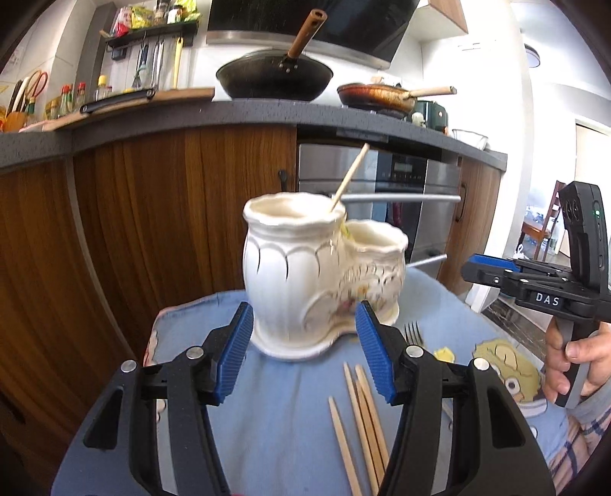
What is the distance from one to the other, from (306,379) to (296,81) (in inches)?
25.55

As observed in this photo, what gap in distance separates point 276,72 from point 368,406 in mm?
673

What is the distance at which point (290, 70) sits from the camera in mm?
468

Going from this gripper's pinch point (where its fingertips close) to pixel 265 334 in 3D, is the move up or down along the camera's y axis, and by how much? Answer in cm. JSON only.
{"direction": "down", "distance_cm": 4.9}

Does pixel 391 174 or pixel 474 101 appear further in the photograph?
pixel 474 101

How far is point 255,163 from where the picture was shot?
0.42 metres

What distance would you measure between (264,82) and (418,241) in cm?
65.4

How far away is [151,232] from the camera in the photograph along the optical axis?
1.270 feet

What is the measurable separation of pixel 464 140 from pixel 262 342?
1.11 meters

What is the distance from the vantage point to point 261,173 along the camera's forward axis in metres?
0.43

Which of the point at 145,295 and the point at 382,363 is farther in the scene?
the point at 145,295

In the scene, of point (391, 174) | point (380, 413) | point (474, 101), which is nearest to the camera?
point (380, 413)

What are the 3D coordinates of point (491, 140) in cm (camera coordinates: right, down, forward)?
(91.9, -53.7, 77.2)

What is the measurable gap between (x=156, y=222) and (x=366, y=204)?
1.528 feet

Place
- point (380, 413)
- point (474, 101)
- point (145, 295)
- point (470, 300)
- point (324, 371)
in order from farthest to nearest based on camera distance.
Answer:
point (470, 300) > point (474, 101) > point (145, 295) > point (324, 371) > point (380, 413)

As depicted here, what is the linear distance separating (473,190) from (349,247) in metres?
0.84

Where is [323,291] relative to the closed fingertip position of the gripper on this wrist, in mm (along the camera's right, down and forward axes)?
(17, -2, 53)

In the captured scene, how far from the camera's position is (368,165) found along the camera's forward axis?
1.667ft

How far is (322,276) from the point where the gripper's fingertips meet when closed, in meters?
0.05

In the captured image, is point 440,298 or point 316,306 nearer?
point 316,306

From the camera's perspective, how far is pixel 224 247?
460 millimetres

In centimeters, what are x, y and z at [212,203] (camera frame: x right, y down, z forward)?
(-17.0, -8.9, 41.5)

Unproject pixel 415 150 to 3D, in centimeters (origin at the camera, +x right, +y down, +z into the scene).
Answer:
(34.2, -30.3, 61.0)

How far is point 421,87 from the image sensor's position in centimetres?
103.6

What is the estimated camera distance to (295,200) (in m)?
0.22

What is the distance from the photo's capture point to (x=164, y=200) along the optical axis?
375 mm

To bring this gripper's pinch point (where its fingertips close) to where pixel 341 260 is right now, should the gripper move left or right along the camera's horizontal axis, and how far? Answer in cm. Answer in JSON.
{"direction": "right", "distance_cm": 3.3}
